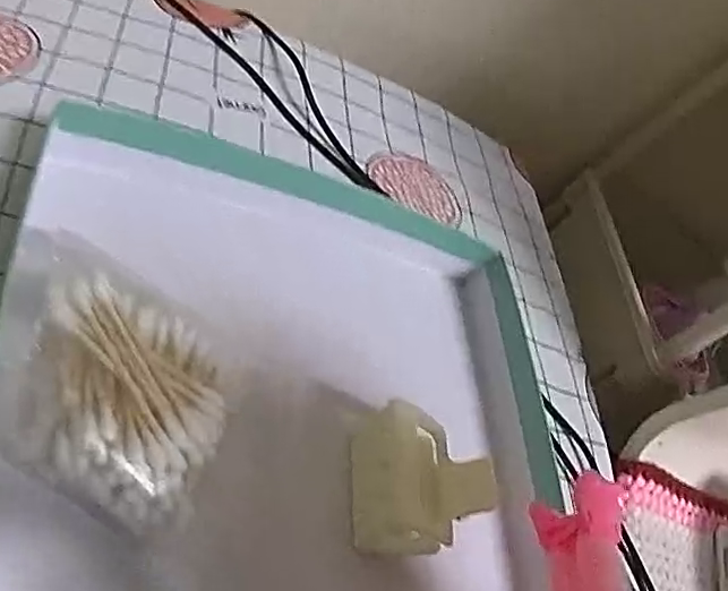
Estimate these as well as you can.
Depth comparison between the surface at <438, 100> and the surface at <681, 468>: which is farther?
surface at <438, 100>
Depth comparison between the surface at <234, 354> and the surface at <282, 51>: which is farther?
surface at <282, 51>
Depth comparison between the surface at <599, 455> and the surface at <450, 203>: which is farther?
surface at <450, 203>
Camera distance of the surface at <334, 165> in centimeters?
38.3
